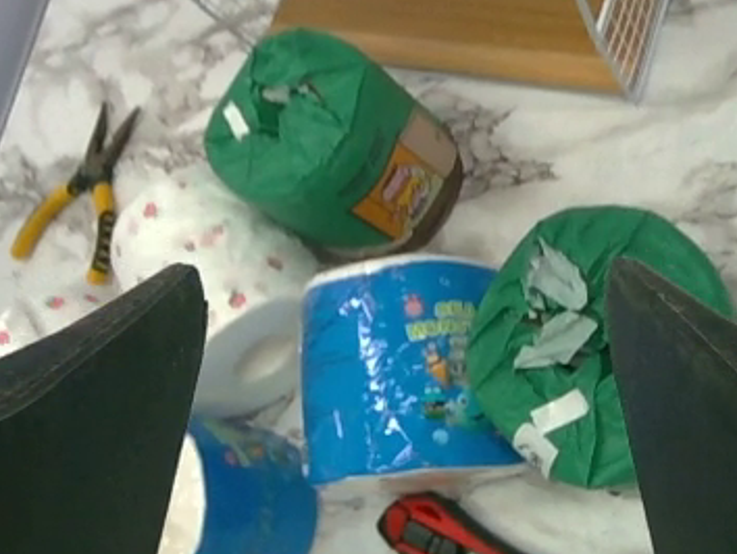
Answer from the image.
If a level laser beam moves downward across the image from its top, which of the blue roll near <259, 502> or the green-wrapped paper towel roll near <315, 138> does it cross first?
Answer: the green-wrapped paper towel roll
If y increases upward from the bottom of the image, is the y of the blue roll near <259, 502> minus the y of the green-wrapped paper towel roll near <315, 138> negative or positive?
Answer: negative
